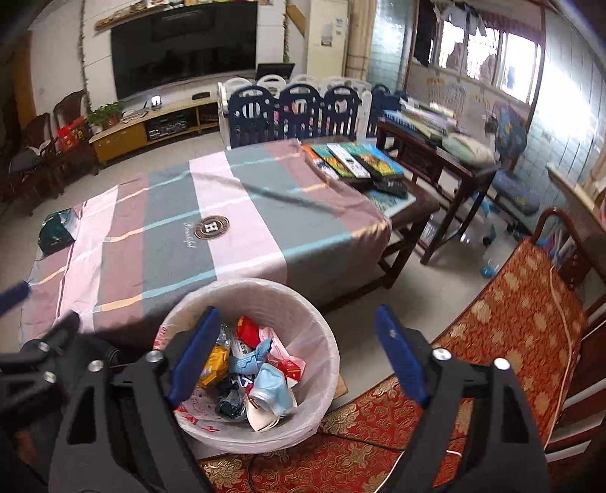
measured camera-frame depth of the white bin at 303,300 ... 363 mm
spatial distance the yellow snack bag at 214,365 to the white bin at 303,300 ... 180 mm
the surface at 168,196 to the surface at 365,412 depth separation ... 248 mm
